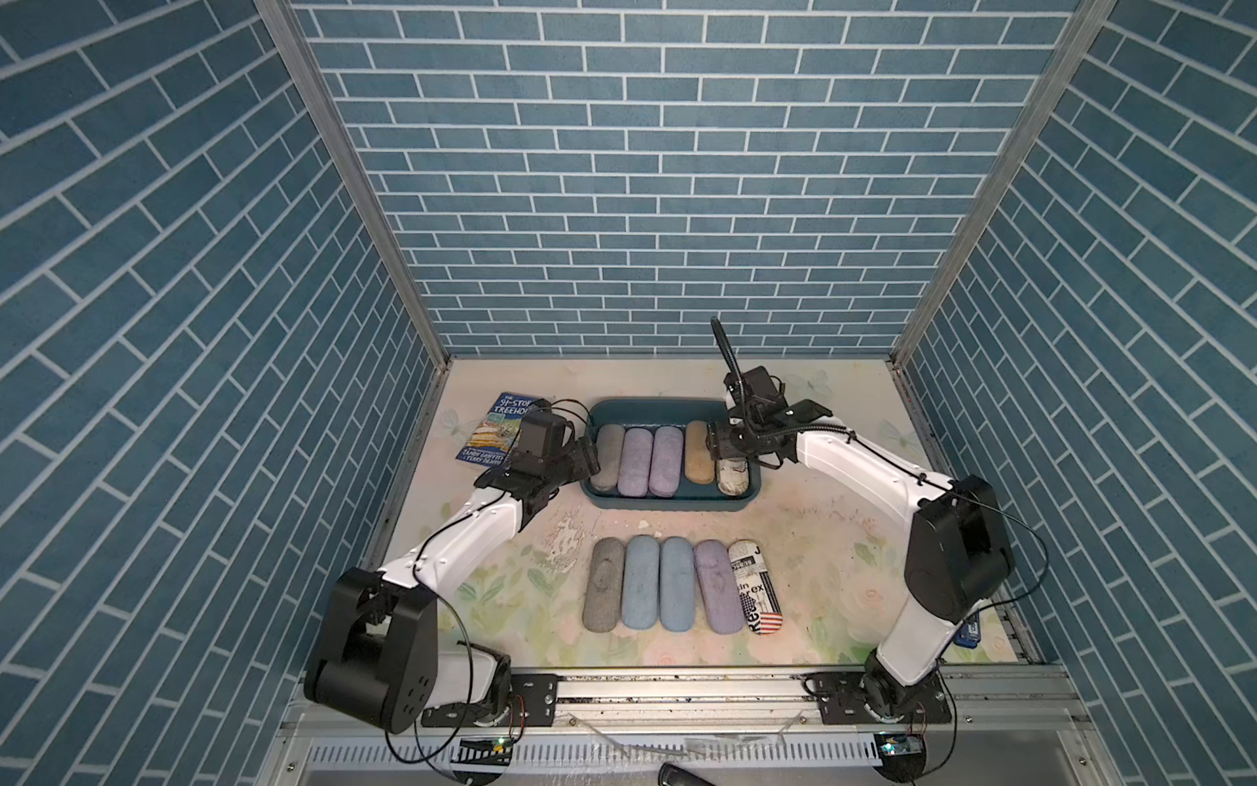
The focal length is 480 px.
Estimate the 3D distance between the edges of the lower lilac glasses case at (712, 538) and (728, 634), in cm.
16.3
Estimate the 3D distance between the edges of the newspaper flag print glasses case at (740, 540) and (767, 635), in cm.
16.0
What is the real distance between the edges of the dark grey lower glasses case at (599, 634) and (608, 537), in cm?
16.2
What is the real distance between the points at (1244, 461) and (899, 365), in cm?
75.1
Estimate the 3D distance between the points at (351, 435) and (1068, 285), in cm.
126.0
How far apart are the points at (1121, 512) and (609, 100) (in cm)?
100.3
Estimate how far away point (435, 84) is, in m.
0.795
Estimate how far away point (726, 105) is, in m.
0.815
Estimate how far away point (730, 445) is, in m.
0.816
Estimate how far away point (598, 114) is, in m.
0.826
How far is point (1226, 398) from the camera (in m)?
0.560
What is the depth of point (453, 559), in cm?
49.2
